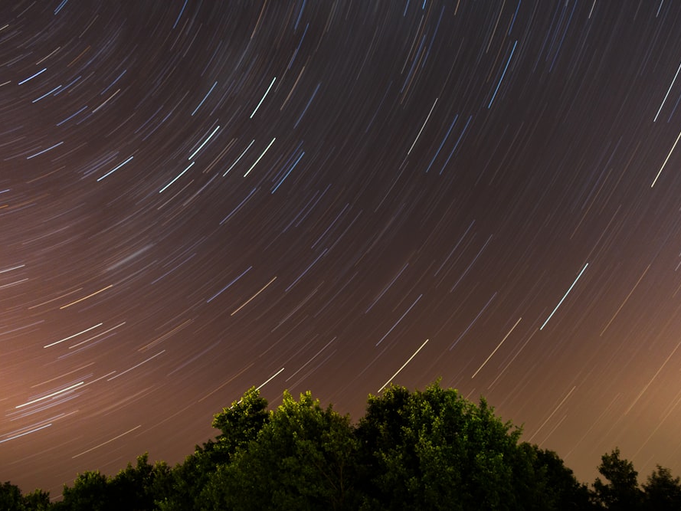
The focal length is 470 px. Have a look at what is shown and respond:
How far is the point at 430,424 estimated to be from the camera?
18.3 m

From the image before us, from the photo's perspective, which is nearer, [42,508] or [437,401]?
[437,401]

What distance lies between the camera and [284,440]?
19.5 m

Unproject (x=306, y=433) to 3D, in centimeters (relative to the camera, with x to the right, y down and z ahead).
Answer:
(-139, 740, 1923)

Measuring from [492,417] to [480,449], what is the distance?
1.50 metres

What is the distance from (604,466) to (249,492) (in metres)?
25.2

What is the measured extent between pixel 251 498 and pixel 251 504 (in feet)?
0.70

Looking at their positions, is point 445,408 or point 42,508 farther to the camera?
point 42,508

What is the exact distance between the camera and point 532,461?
20362 mm

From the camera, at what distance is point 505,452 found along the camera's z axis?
17.6 m

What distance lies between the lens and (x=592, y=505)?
2853 cm

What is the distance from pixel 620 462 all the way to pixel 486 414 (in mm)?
19227

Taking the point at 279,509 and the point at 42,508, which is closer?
the point at 279,509

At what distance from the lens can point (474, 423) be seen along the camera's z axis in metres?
17.8

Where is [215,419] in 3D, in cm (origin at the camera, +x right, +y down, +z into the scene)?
(-632, 850, 2407)

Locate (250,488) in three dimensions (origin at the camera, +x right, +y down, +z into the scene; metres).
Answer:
(-3.56, 9.35, 18.68)

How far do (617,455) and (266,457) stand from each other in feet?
81.8

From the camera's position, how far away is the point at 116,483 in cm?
2641

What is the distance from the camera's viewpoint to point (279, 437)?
63.9 ft

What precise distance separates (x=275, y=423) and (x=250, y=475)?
7.11 feet

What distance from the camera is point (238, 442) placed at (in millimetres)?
23015
